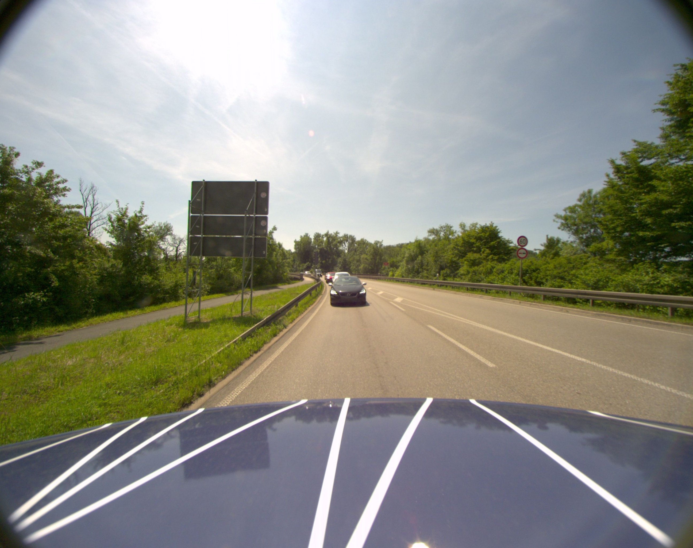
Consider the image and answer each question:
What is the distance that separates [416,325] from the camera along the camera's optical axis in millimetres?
7629

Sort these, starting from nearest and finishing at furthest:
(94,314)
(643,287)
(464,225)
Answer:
(643,287) < (94,314) < (464,225)

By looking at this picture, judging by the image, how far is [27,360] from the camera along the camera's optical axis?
5943 mm

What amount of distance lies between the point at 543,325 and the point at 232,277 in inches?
848

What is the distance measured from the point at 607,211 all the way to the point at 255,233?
1436 cm

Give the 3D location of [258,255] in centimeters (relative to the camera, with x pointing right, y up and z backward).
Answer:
(-331, 80, -899)

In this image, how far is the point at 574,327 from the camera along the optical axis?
7005 mm

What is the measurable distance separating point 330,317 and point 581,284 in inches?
463

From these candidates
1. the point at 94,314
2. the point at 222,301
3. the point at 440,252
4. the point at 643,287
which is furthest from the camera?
the point at 440,252

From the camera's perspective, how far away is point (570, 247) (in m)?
33.5

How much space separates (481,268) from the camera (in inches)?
760

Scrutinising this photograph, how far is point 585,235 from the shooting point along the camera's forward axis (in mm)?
32208

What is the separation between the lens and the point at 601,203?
33.3ft

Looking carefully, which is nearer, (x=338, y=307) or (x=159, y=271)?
(x=338, y=307)

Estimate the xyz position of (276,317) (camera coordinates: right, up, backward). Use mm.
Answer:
(-2178, -1244, -7430)

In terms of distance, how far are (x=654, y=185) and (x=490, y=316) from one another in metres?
6.98

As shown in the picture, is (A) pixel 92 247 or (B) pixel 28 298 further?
(A) pixel 92 247

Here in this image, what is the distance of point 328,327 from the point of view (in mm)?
7668

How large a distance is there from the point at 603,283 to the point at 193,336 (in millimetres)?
15856

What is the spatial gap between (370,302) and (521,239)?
8421 mm

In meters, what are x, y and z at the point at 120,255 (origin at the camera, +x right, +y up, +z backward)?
(-12.50, 1.13, -13.38)

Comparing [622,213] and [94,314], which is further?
[94,314]

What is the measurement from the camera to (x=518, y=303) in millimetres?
11106
